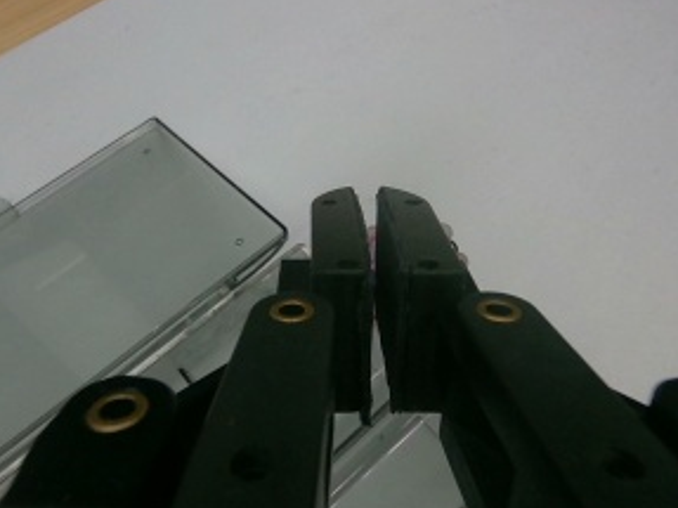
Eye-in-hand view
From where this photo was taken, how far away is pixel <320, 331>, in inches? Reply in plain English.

In this image, the depth of pixel <320, 331> is roughly 2.9 in.

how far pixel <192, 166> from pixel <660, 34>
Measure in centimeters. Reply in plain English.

Pixel <192, 166> and pixel <660, 34> sit about 27.2 cm from each other.

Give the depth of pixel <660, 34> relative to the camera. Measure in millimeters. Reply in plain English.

Along the camera's viewing axis, pixel <660, 34> is 293 mm out.

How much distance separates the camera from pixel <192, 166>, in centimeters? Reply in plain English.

The z-distance from the camera to pixel <192, 166> is 25.8 cm.

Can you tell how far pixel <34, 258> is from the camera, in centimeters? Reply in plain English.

From the lens, pixel <34, 258> is about 23.6 cm away.

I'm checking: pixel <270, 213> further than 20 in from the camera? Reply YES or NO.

NO.

